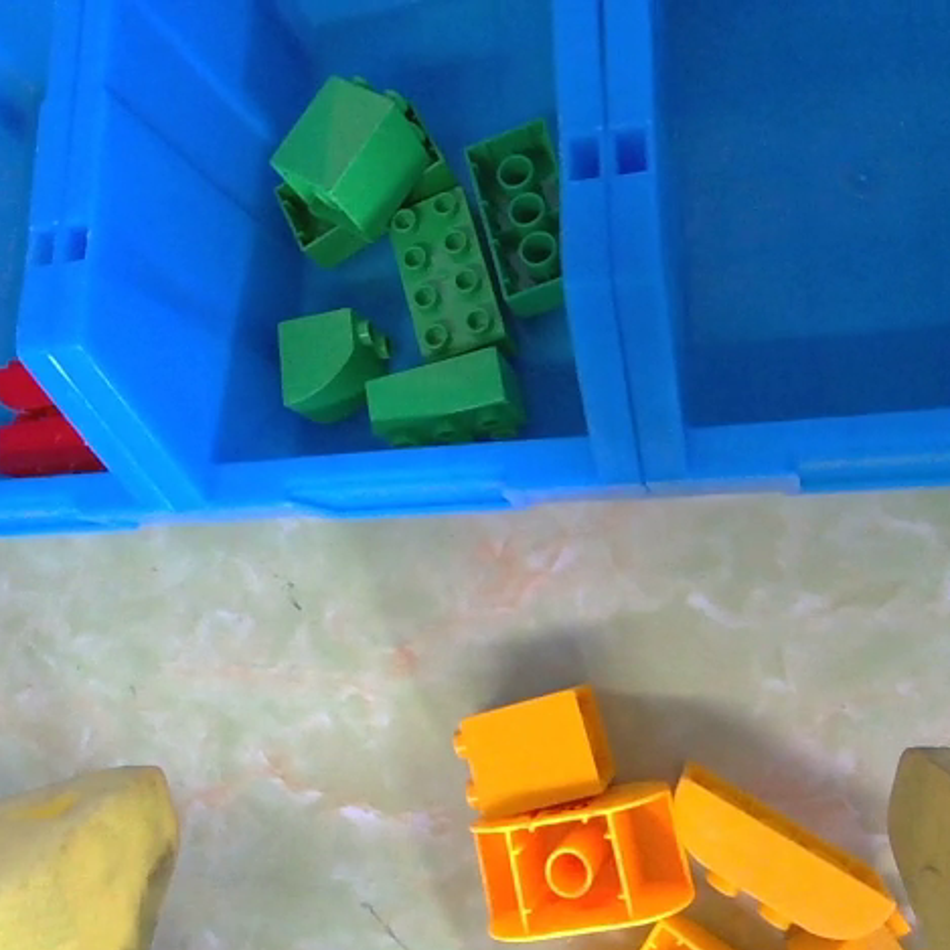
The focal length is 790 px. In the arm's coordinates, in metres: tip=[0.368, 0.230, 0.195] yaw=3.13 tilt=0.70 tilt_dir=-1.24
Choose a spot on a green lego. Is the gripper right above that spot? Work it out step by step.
Green lego: at (458, 400)
Spot straight below the gripper: (676, 707)
Offset right in the image: about -0.061 m
Offset up in the image: about 0.102 m
Image right, in the arm's axes = (cos(yaw), sin(yaw)) = (cos(3.13), sin(3.13)) = (-1.000, 0.012)
Image up, in the arm's axes = (-sin(yaw), cos(yaw)) = (-0.012, -1.000)
Move = offset right * image right + offset up * image up = -0.061 * (-1.000, 0.012) + 0.102 * (-0.012, -1.000) = (0.060, -0.103) m
Target = tip + move = (0.368, 0.230) + (0.060, -0.103) = (0.428, 0.127) m
Length of the move = sqrt(0.060^2 + (-0.103)^2) = 0.119 m
Lined up (within 0.02 m)? 0.119 >= 0.02, so no
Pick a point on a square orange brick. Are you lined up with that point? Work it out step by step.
Square orange brick: at (535, 754)
Spot straight below the gripper: (676, 707)
Offset right in the image: about -0.040 m
Offset up in the image: about -0.011 m
Image right, in the arm's axes = (cos(yaw), sin(yaw)) = (cos(3.13), sin(3.13)) = (-1.000, 0.012)
Image up, in the arm's axes = (-sin(yaw), cos(yaw)) = (-0.012, -1.000)
Move = offset right * image right + offset up * image up = -0.040 * (-1.000, 0.012) + (-0.011) * (-0.012, -1.000) = (0.040, 0.011) m
Target = tip + move = (0.368, 0.230) + (0.040, 0.011) = (0.408, 0.241) m
Length of the move = sqrt(0.040^2 + 0.011^2) = 0.041 m
Lined up (within 0.02 m)? 0.041 >= 0.02, so no
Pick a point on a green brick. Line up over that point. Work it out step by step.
Green brick: at (450, 284)
Spot straight below the gripper: (676, 707)
Offset right in the image: about -0.068 m
Offset up in the image: about 0.150 m
Image right, in the arm's axes = (cos(yaw), sin(yaw)) = (cos(3.13), sin(3.13)) = (-1.000, 0.012)
Image up, in the arm's axes = (-sin(yaw), cos(yaw)) = (-0.012, -1.000)
Move = offset right * image right + offset up * image up = -0.068 * (-1.000, 0.012) + 0.150 * (-0.012, -1.000) = (0.066, -0.151) m
Target = tip + move = (0.368, 0.230) + (0.066, -0.151) = (0.434, 0.079) m
Length of the move = sqrt(0.066^2 + (-0.151)^2) = 0.165 m
Already lined up (within 0.02 m)? 0.165 >= 0.02, so no
